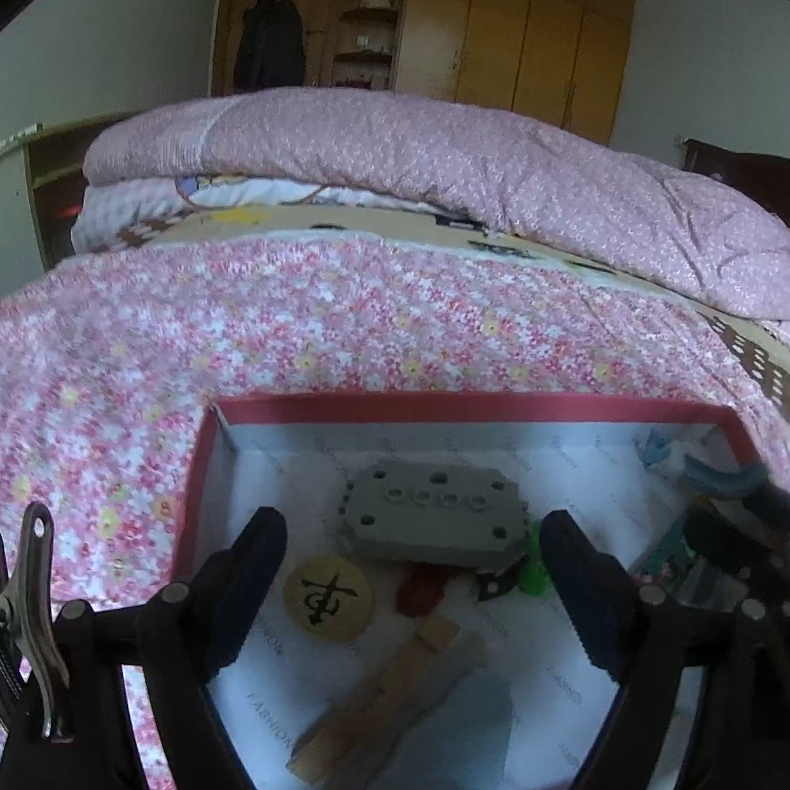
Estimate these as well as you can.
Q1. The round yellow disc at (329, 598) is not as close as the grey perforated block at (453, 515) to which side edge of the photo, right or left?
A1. right

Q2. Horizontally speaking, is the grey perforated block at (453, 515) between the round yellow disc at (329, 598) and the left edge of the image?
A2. no

